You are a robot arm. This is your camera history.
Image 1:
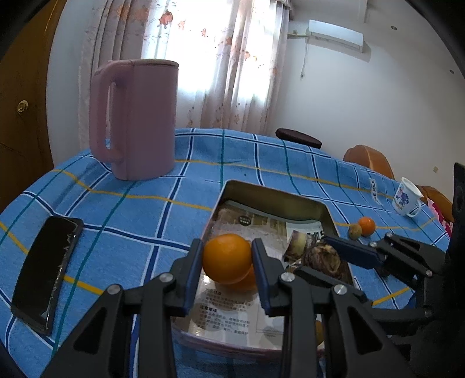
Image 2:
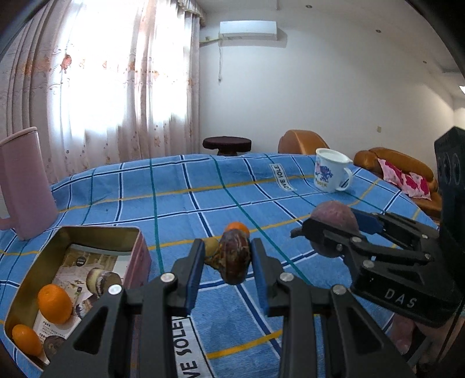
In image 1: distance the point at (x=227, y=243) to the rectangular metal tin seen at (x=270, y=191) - 14.6 cm
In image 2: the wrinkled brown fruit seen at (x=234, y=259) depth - 10.8 cm
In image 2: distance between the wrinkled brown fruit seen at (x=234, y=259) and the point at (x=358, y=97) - 301.8 cm
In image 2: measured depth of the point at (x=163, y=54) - 126.8 cm
